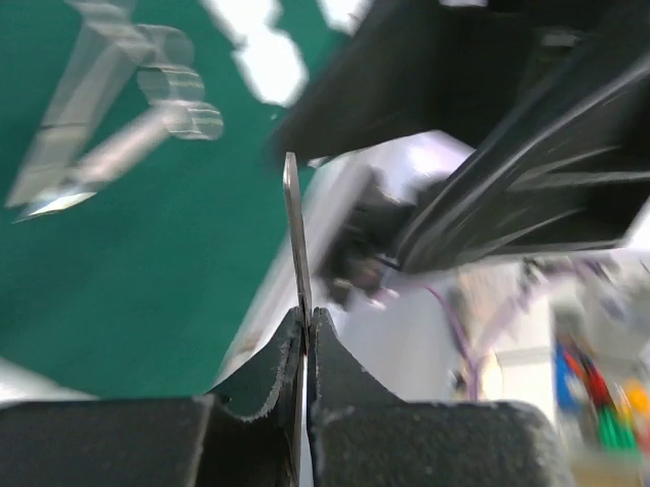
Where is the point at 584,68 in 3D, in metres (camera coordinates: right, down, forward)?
(0.058, -0.039, 0.088)

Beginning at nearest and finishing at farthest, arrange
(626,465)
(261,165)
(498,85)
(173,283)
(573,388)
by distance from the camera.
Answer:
(498,85) → (173,283) → (261,165) → (626,465) → (573,388)

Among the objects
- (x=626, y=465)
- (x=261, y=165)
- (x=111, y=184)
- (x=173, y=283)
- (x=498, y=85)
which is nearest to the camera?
(x=498, y=85)

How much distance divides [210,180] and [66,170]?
0.10m

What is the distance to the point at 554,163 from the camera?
10.1 centimetres

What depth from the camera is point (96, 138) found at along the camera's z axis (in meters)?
0.22

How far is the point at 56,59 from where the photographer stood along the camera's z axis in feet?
0.67

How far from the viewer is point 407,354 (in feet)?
1.98

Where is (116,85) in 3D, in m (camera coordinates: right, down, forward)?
(-0.119, -0.090, 0.229)

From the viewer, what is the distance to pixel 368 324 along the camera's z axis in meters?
0.49

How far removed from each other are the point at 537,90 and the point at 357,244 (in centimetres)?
37.5

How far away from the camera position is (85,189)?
0.693ft

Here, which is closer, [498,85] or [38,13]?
[498,85]

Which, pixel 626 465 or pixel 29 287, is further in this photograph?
pixel 626 465

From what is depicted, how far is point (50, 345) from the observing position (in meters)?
0.19

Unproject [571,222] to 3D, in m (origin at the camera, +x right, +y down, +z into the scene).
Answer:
(0.076, -0.006, 0.121)

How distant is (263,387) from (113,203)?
0.611ft

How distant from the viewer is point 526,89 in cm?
14.0

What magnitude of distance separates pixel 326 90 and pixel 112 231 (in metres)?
0.15

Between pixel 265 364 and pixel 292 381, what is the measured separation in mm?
11

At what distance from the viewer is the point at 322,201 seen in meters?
0.43

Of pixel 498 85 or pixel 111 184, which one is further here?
pixel 111 184

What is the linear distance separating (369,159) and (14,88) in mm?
401
